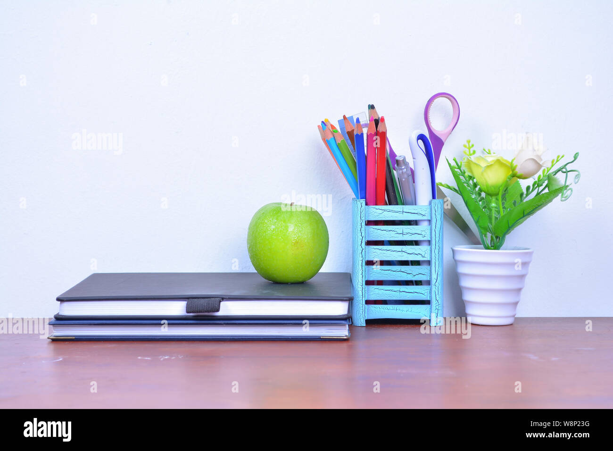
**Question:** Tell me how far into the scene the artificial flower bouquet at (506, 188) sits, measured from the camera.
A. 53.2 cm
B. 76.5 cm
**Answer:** B

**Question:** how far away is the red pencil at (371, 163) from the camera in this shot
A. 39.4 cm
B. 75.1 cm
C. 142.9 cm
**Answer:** B

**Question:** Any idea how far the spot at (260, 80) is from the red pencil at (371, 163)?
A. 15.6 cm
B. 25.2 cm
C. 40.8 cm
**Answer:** A

